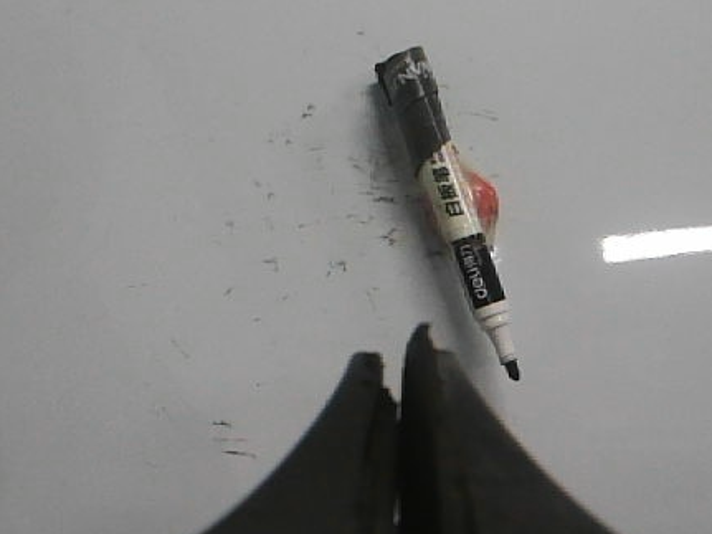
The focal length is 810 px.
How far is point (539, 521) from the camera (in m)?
0.076
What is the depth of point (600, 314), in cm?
33.9
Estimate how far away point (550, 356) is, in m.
0.337
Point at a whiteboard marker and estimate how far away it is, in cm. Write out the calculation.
Location: (403, 75)
Endpoints: (396, 53), (519, 376)
Apparent span = √((519 − 396)² + (376 − 53)²) = 346 px
Actual span ≈ 13.8 cm
Depth = focal length × actual span / apparent span = 810 × 13.8 / 346 = 32.3 cm
